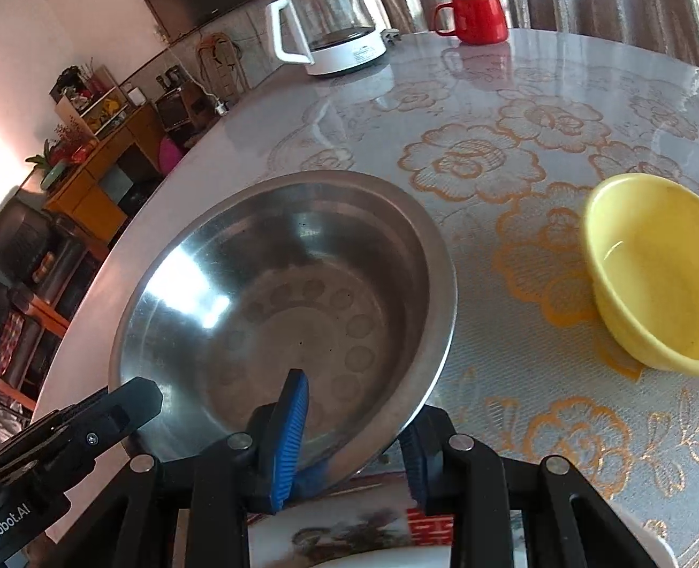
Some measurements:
farther from lens, the spot at (169, 94) or the spot at (498, 47): The spot at (169, 94).
steel bowl in view: True.
sensor-to-white kettle distance: 15 in.
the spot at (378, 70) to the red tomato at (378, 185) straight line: Can't see any red tomato.
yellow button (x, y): Not in this picture.
